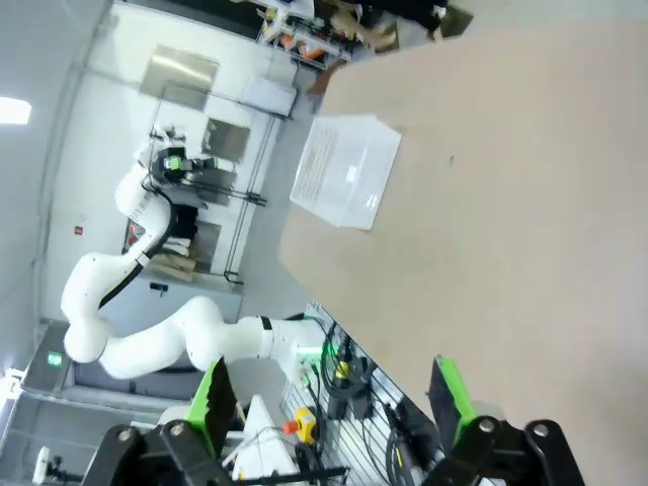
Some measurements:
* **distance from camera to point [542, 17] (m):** 1.2
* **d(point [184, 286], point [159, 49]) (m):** 2.6
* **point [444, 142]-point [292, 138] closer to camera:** point [444, 142]
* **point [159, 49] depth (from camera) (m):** 3.2
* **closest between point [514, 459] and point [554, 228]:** point [514, 459]
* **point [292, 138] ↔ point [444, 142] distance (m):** 3.2
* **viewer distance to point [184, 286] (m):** 3.8
